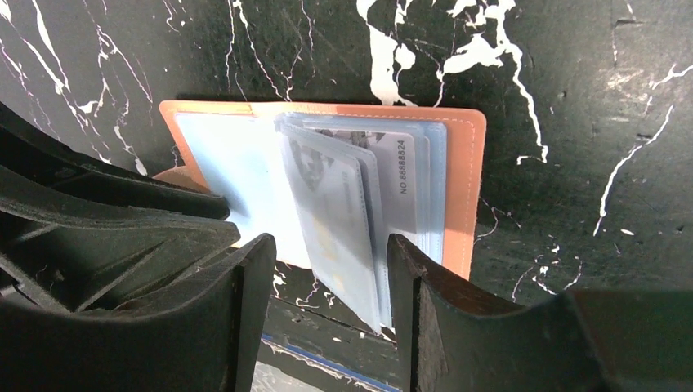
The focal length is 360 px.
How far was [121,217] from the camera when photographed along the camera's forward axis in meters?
0.15

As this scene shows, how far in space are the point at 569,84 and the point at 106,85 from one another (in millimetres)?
226

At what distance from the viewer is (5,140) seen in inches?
5.51

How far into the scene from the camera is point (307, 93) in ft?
0.50

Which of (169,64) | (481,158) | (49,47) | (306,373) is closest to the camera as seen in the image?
(481,158)

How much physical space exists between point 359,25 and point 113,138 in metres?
0.18

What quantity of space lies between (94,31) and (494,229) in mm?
218

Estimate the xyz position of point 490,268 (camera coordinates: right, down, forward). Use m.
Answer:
(0.069, 0.033, 0.170)

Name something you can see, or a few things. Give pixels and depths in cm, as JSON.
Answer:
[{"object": "pale credit card", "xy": [335, 212], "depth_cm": 16.2}]

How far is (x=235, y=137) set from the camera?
0.17 meters

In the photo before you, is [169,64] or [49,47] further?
[49,47]

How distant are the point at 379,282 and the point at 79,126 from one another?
221mm

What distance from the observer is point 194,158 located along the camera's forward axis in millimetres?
197

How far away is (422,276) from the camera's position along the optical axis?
0.09 meters

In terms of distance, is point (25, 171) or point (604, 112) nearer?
point (604, 112)

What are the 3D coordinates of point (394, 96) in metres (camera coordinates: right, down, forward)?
(0.018, -0.040, 0.138)

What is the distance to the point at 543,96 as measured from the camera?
118 millimetres

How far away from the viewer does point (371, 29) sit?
127mm
